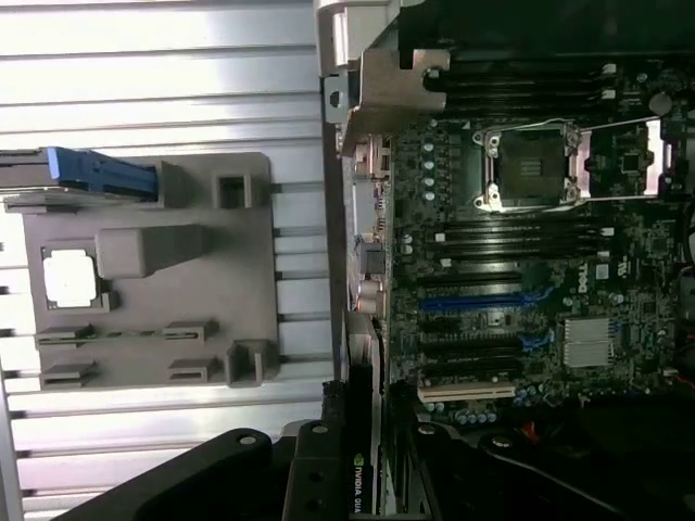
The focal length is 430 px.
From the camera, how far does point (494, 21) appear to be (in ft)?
0.938

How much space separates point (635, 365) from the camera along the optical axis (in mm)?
398

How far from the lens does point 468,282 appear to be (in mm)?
381

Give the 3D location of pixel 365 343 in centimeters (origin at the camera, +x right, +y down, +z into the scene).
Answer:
(0.6, 2.7, 14.7)

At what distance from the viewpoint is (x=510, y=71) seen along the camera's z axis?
1.185 feet

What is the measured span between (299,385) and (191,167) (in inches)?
8.80

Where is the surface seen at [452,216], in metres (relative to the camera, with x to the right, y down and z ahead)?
(0.093, -0.043, 0.375)

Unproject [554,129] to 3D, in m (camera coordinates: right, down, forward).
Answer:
(0.180, -0.118, 0.368)

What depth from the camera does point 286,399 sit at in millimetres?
409

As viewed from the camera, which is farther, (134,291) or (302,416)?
(302,416)

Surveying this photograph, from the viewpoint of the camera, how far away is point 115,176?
0.282m

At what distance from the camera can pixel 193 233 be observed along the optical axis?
37.1cm

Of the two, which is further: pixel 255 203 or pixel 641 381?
pixel 641 381

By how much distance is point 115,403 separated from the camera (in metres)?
0.404

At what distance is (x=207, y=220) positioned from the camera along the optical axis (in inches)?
15.12

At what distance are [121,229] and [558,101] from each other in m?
0.356

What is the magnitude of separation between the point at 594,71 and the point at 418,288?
0.239 meters

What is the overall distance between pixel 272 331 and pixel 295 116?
196 mm

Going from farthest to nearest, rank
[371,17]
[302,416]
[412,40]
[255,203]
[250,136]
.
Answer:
[302,416], [250,136], [255,203], [412,40], [371,17]

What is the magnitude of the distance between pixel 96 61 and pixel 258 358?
295 mm

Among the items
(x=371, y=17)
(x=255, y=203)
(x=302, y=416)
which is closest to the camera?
(x=371, y=17)

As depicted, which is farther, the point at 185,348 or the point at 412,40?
the point at 185,348

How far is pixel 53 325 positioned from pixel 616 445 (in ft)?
1.575
